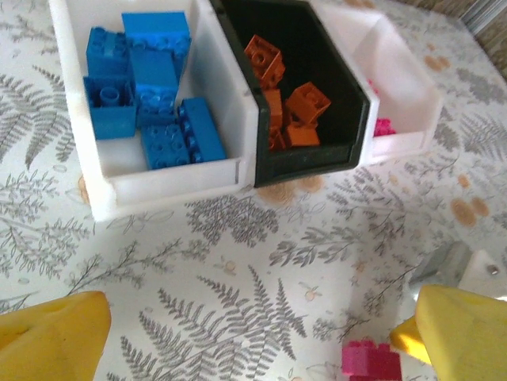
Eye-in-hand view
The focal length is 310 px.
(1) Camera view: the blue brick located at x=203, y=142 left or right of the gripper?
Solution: Left, judging by the image.
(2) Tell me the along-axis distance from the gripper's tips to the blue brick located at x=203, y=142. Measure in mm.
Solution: 174 millimeters along the approach axis.
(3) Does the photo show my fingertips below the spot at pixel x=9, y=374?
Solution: No.
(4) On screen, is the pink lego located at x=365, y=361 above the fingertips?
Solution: No.
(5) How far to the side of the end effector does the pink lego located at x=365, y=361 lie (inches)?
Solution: Estimate: 3.0 inches right.
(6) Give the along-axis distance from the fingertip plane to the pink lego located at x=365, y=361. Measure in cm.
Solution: Roughly 7.7 centimeters.
